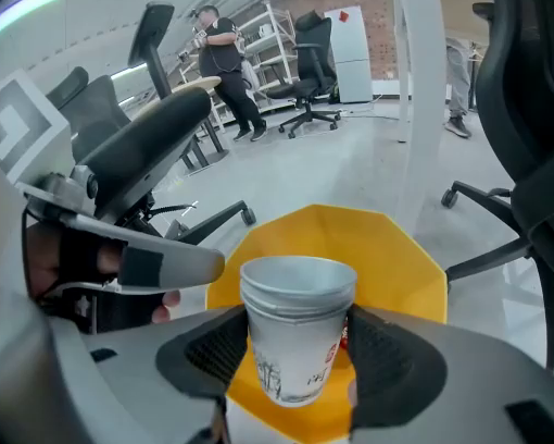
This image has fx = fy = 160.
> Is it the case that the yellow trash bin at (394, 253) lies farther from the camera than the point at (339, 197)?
no
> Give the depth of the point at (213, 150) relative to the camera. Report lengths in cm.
210.7 cm
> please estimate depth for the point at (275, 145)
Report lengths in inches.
55.2 in
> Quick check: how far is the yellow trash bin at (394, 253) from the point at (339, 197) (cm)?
51.8 cm
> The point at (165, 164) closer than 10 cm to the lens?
no
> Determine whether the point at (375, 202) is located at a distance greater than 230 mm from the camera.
yes
